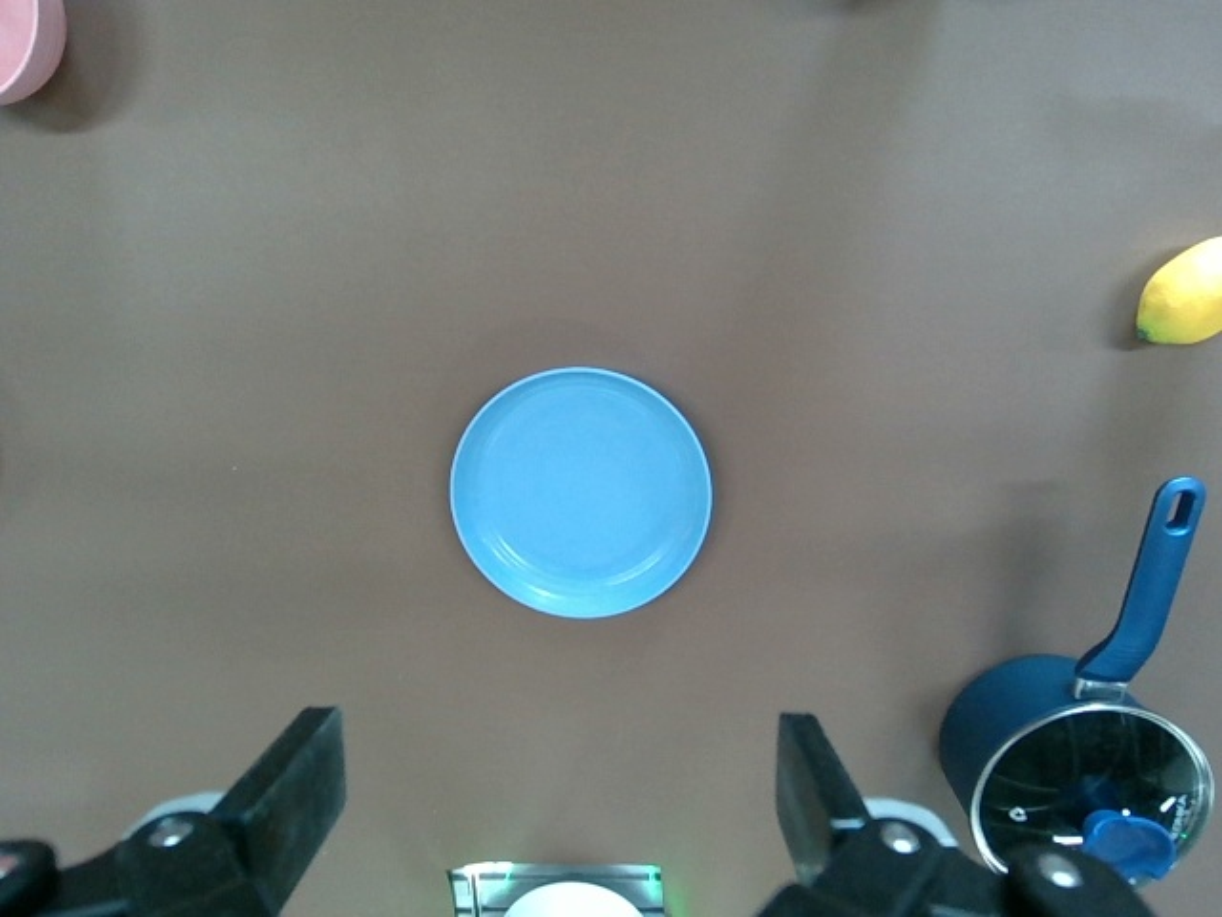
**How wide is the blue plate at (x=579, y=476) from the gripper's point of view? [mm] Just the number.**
200

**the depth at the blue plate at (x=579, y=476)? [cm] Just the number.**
57.5

